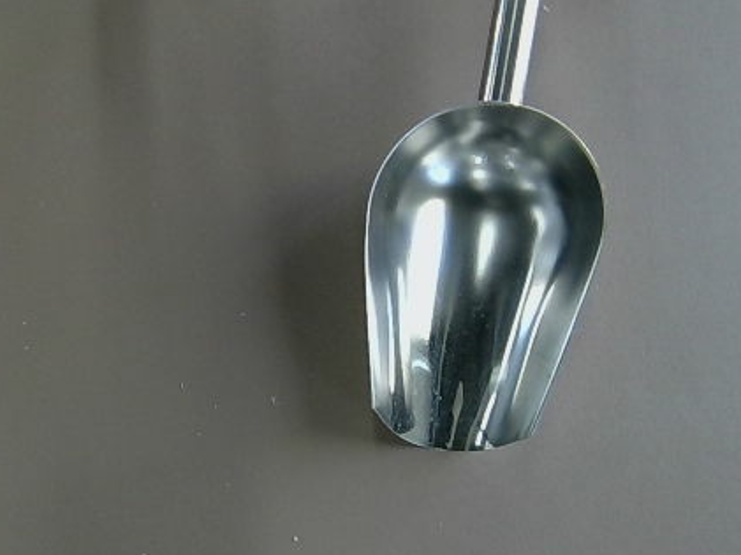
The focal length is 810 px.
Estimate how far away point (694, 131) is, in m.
0.37
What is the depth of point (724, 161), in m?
0.36
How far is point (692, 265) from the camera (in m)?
0.36
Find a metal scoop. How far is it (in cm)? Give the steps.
Pixel: (483, 236)
Endpoints: (375, 184), (600, 194)
Apparent size = √((600 − 375)² + (194 − 184)²) = 225 px
True size ≈ 9.0 cm
Distance from the camera = focal length × true size ÷ apparent size = 810 × 9.0 ÷ 225 = 32.4 cm
